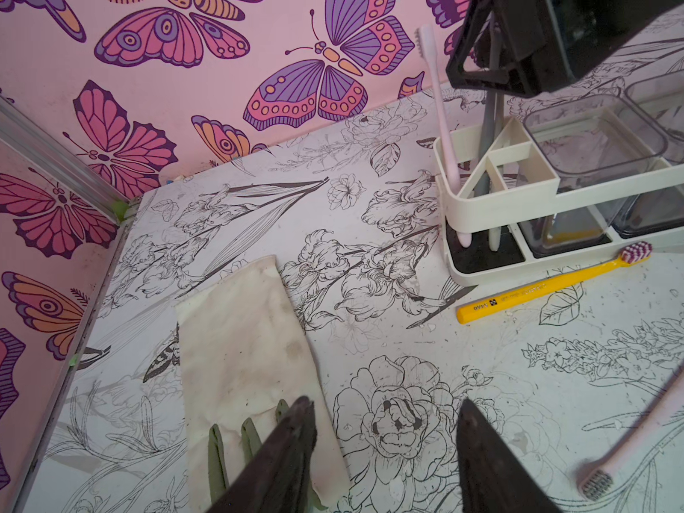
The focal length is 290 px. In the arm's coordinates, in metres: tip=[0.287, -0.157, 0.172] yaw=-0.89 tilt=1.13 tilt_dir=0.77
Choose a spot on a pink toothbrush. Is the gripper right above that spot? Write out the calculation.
Pink toothbrush: pixel (451, 166)
Where the gripper would land: (426, 453)
Gap right in the picture: about 0.045 m
Gap up in the picture: about 0.168 m
Picture right, in the arm's axes = (cos(yaw), sin(yaw)) = (cos(-0.89), sin(-0.89)) = (0.629, -0.777)
Picture up, in the arm's axes = (-sin(yaw), cos(yaw)) = (0.777, 0.629)
Move = gap right * picture right + gap up * picture up = 0.045 * (0.629, -0.777) + 0.168 * (0.777, 0.629) = (0.159, 0.071) m
Goal = tip + move = (0.287, -0.157) + (0.159, 0.071) = (0.446, -0.086) m
Length of the move = sqrt(0.159^2 + 0.071^2) = 0.174 m
Lined up (within 0.02 m)? 0.174 >= 0.02, so no
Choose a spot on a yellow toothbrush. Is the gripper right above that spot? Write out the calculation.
Yellow toothbrush: pixel (636, 252)
Where the gripper would land: (426, 453)
Gap right in the picture: about 0.201 m
Gap up in the picture: about 0.136 m
Picture right, in the arm's axes = (cos(yaw), sin(yaw)) = (cos(-0.89), sin(-0.89)) = (0.629, -0.777)
Picture up, in the arm's axes = (-sin(yaw), cos(yaw)) = (0.777, 0.629)
Move = gap right * picture right + gap up * picture up = 0.201 * (0.629, -0.777) + 0.136 * (0.777, 0.629) = (0.232, -0.071) m
Goal = tip + move = (0.287, -0.157) + (0.232, -0.071) = (0.519, -0.228) m
Length of the move = sqrt(0.232^2 + (-0.071)^2) = 0.243 m
Lined up (within 0.02 m)? 0.243 >= 0.02, so no
